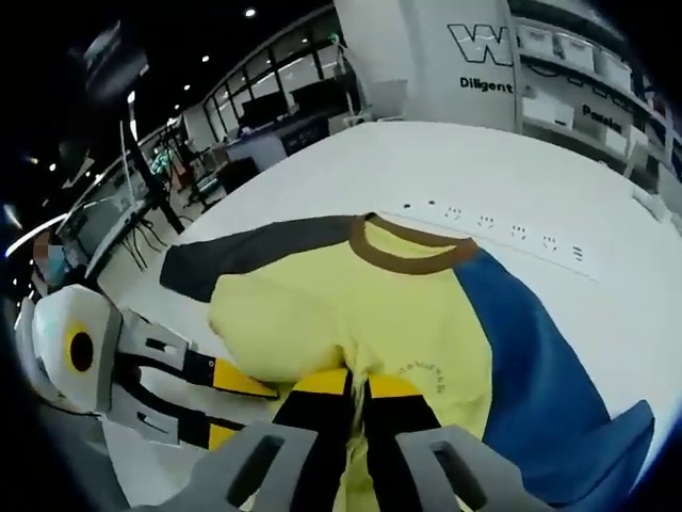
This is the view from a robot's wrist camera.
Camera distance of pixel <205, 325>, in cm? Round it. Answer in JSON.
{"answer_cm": 21}
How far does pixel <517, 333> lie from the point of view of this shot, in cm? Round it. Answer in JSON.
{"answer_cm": 13}
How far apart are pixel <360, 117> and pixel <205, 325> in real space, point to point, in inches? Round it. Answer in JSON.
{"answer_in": 92}
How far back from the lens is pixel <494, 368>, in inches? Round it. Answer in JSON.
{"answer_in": 5}
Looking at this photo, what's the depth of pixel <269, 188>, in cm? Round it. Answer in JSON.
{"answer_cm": 46}
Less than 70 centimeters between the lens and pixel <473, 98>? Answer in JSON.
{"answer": false}
